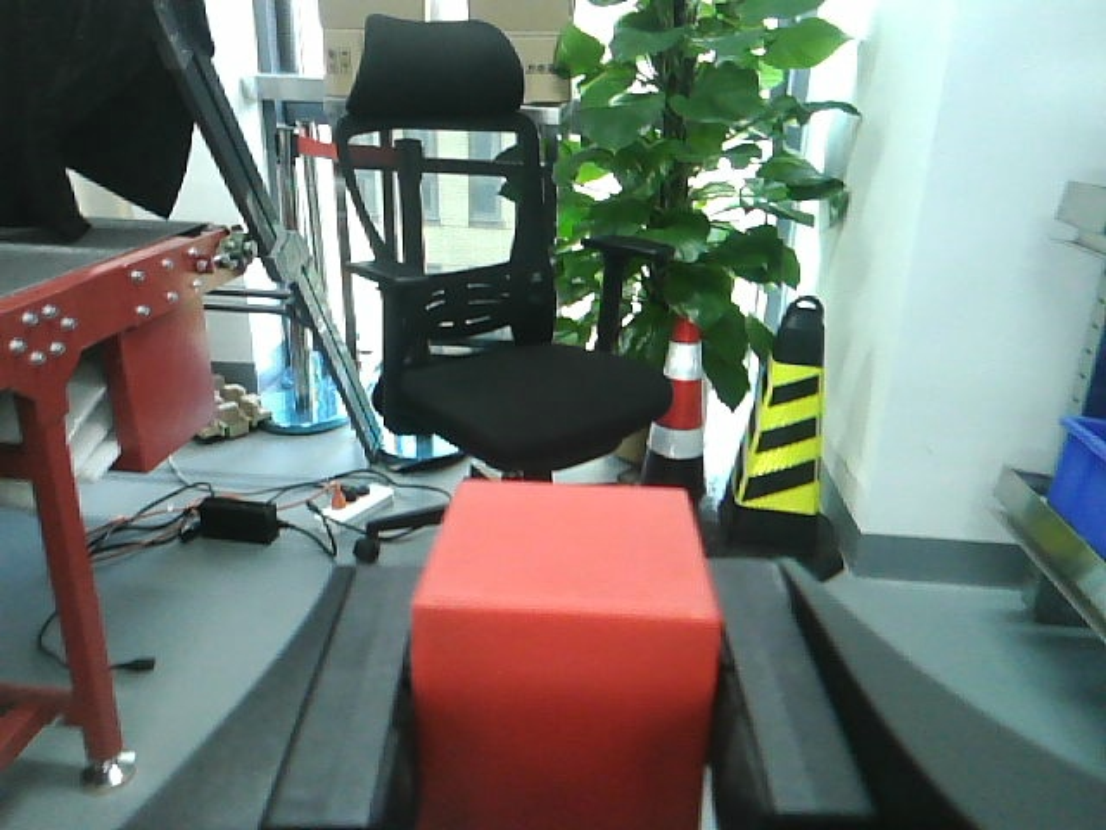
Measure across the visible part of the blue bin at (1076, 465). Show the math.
Real size ~ 18.7 cm
Edge pixels: (1076, 417), (1076, 529)
Size in the image = 529 - 417 = 112 px
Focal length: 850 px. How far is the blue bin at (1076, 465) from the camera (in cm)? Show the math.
Distance = focal length * real size / size in the image = 850 * 18.7 / 112 = 141.9 cm
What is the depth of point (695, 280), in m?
1.96
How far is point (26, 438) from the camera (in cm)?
109.0
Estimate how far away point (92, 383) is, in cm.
126.4
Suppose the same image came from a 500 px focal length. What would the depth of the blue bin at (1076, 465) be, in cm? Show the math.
Distance = focal length * real size / size in the image = 500 * 18.7 / 112 = 83.5 cm
